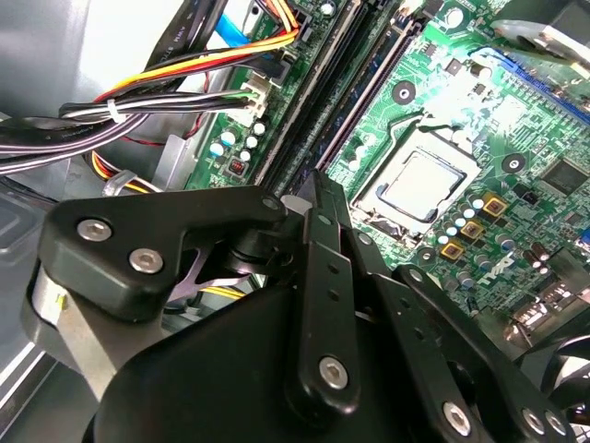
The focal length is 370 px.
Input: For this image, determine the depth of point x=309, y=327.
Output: 7.0 cm
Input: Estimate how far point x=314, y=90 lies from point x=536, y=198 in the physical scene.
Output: 13.7 cm
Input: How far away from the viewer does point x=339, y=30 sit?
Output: 16.4 cm
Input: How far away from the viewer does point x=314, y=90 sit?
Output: 18.6 cm
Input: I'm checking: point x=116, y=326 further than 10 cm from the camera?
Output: no
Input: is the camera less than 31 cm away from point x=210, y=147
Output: yes
